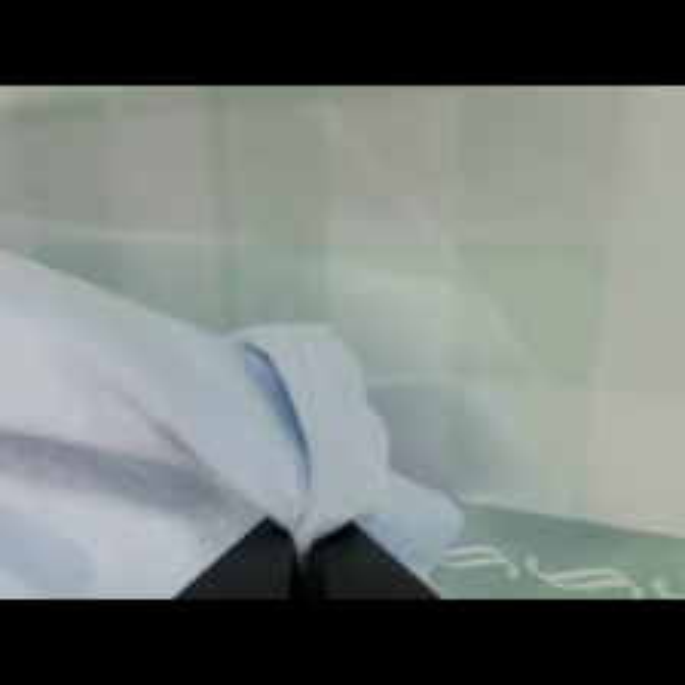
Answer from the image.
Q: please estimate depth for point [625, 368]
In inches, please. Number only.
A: 7.2
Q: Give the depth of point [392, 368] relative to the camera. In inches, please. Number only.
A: 8.3
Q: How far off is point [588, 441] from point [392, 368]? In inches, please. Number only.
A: 2.3
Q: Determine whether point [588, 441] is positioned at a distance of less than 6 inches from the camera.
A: nope
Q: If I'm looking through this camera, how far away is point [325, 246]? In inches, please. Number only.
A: 8.2
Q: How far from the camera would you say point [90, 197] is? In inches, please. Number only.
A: 9.4
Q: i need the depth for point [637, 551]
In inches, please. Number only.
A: 7.7
